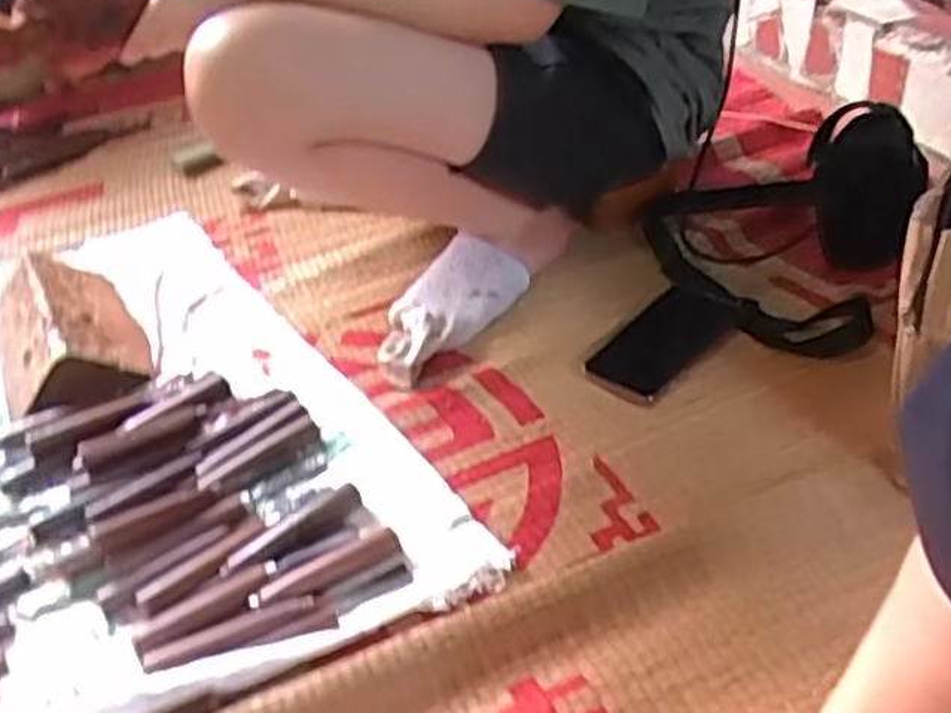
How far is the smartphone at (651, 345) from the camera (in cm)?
88.2
